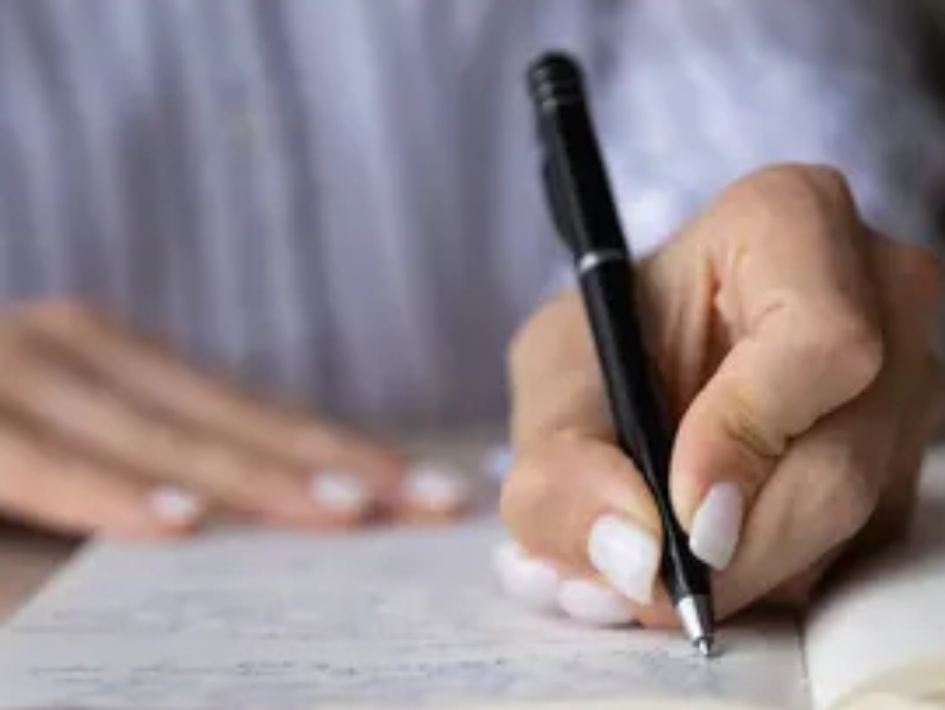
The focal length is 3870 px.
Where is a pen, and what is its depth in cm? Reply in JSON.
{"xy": [614, 320], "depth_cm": 65.3}
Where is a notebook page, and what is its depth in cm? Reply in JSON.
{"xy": [327, 634], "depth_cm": 63.0}
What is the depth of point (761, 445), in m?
0.624
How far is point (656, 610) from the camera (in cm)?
61.9
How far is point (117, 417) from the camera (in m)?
0.797
